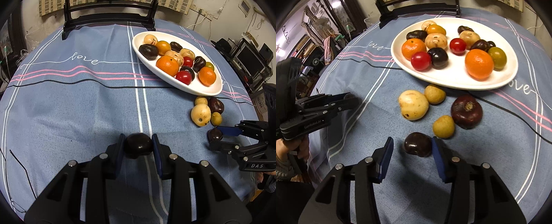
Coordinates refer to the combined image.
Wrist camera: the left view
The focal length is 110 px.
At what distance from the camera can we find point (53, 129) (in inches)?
4.49

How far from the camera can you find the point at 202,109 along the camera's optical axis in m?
0.15

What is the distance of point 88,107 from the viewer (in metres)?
0.14

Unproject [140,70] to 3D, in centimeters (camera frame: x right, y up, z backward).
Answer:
(0.6, 7.9, -20.6)

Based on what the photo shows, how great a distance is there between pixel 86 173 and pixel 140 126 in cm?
10.1

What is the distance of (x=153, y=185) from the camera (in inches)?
4.25

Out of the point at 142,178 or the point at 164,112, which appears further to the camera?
the point at 164,112

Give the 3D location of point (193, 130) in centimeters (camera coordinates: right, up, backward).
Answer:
(9.4, -3.6, -16.2)

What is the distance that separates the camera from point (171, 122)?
16.3 centimetres

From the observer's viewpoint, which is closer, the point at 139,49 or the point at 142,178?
the point at 142,178

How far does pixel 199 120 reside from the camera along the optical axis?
0.503 ft

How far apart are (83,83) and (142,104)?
104 millimetres

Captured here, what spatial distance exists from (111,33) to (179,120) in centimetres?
31.6

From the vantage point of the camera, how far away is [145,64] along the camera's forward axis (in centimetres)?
17.7

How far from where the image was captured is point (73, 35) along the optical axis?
0.827 feet

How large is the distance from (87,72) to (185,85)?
0.552ft

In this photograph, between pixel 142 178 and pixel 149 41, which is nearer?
pixel 142 178

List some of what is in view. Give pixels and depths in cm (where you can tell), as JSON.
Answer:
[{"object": "black chair", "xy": [110, 15]}, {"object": "blue tablecloth", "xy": [77, 107], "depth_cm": 13.7}]
